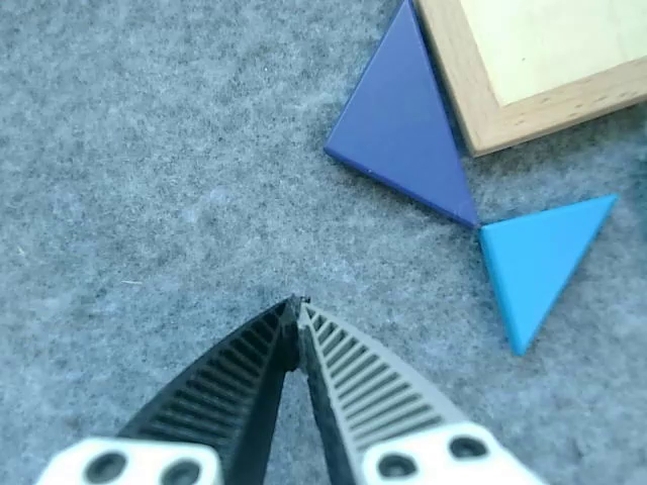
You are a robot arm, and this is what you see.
Question: Say which is nearer to the lens: the spot at x=136, y=264 or the dark blue triangle seen at x=405, y=130. Reply in plain English.
Answer: The dark blue triangle seen at x=405, y=130 is nearer the lens.

Question: Guess how far the light blue triangle seen at x=535, y=263 is from the lens. Reply in plain English.
Answer: 0.114 meters, roughly.

Question: What is the distance between the camera and the spot at x=199, y=454? Reply in plain English.
Answer: Around 0.070 meters.

Question: i need the depth for the spot at x=179, y=23
Reply in plain English.
Answer: Around 0.145 meters.

Question: Give the depth of the spot at x=627, y=205 relative to the camera. Reply in plain English.
Answer: I'd say 0.119 meters.

Question: Guess how far the spot at x=619, y=349 is from the lens. Reply in plain English.
Answer: Roughly 0.117 meters from the viewpoint.

Question: Depth reading at the spot at x=489, y=338? Reply in plain English.
Answer: Maybe 0.123 meters.

Question: Distance from camera to the spot at x=642, y=260: does it exceed 0.17 meters? Return a boolean.
Answer: false

